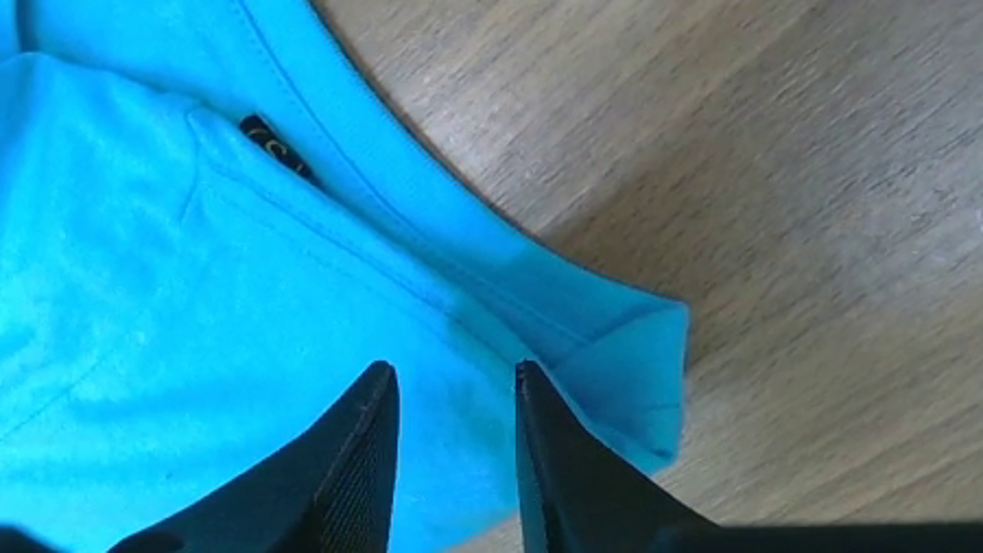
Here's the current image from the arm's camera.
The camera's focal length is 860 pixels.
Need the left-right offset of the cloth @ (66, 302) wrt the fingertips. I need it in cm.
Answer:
left: 8.8 cm
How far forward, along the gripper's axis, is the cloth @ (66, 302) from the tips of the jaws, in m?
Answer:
around 0.037 m
